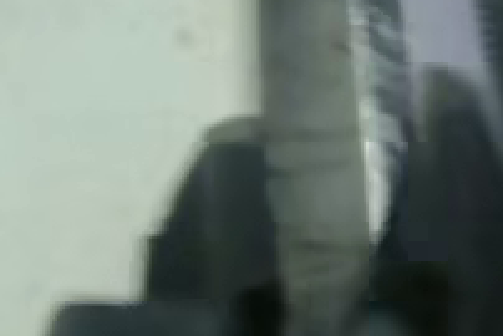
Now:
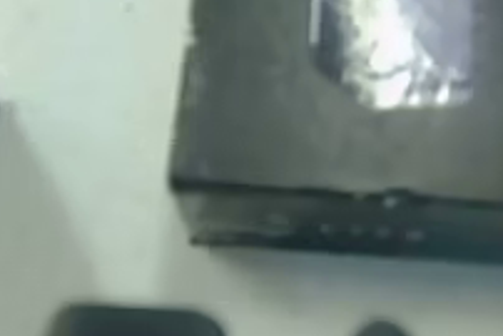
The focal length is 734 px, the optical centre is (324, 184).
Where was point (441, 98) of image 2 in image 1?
moved
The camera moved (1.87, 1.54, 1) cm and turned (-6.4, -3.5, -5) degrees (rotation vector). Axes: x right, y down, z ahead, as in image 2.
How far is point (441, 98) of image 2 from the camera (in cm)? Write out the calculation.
In image 1: it moved, so can't triangulate
Depth by eye: about 9.5 cm
